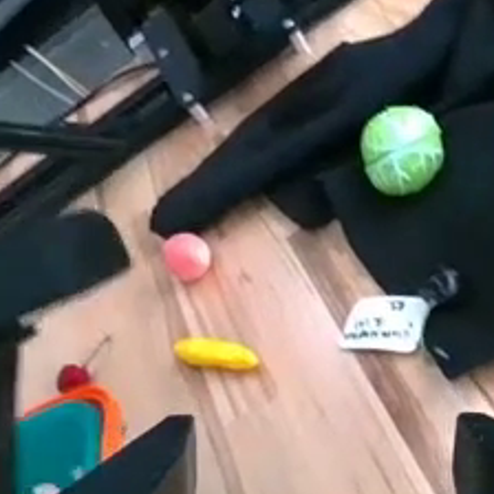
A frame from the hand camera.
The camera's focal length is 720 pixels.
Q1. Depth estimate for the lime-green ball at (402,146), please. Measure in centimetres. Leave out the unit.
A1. 42.4

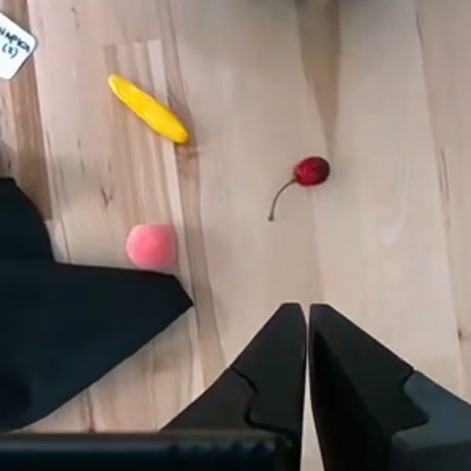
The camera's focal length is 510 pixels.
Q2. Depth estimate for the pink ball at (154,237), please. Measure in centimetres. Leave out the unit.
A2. 33.1

